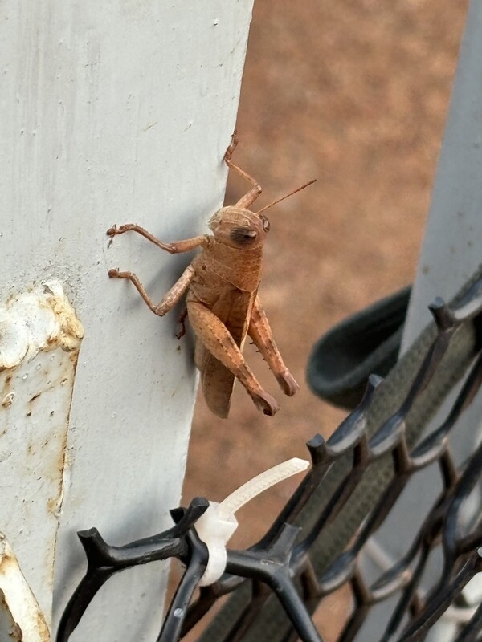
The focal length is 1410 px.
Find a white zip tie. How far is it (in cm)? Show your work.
Location: (226, 520)
Endpoints: (199, 584), (294, 457)
Size in pixels = sqrt((294 - 199)^2 + (584 - 457)^2) = 159 px
Actual size ≈ 3.4 cm
Distance = focal length * actual size / size in pixels = 1410 * 3.4 / 159 = 30.2 cm
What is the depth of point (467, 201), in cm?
39.3
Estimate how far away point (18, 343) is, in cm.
25.1
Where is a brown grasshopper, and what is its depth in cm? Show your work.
Location: (225, 298)
Endpoints: (227, 414), (234, 132)
Size in pixels = sqrt((234 - 227)^2 + (414 - 132)^2) = 282 px
Actual size ≈ 6.9 cm
Distance = focal length * actual size / size in pixels = 1410 * 6.9 / 282 = 34.5 cm
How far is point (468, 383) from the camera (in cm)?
35.3
